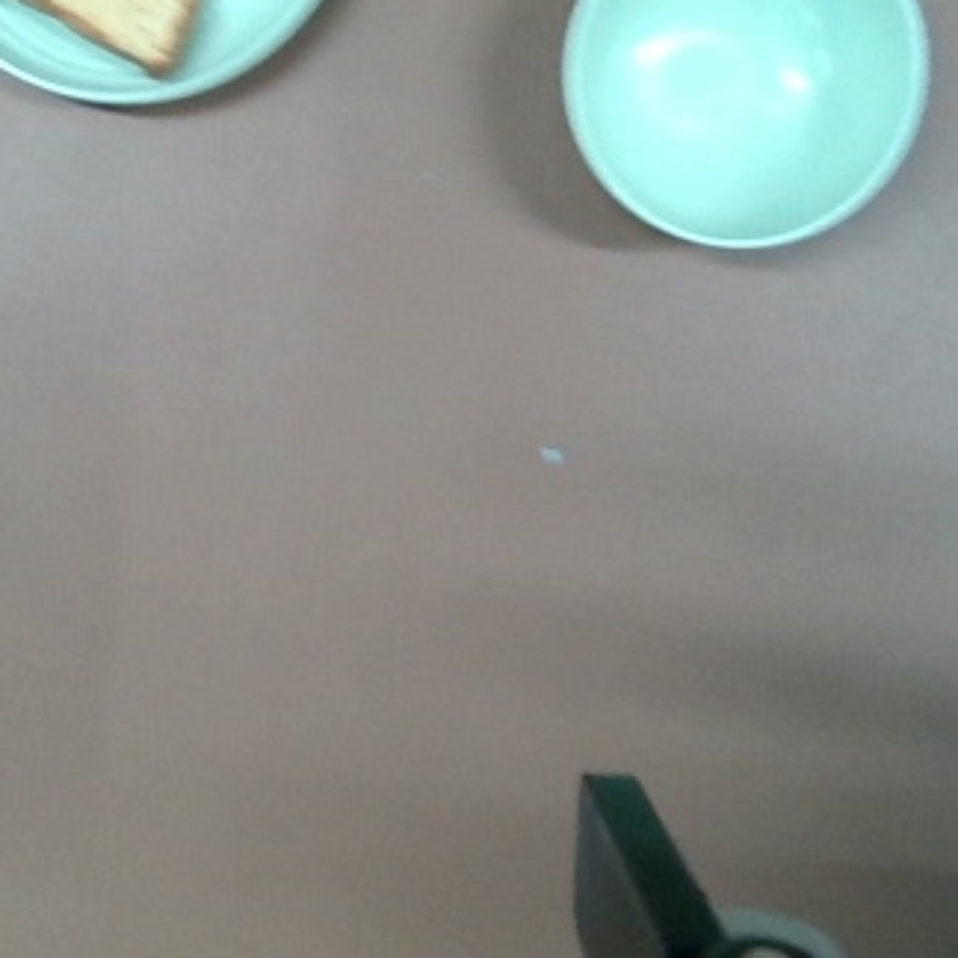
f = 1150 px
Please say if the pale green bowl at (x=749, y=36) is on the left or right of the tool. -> right
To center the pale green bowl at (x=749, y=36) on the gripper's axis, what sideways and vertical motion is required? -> right: 192 mm, then up: 187 mm
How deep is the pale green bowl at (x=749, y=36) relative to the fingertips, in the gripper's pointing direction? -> 330 mm
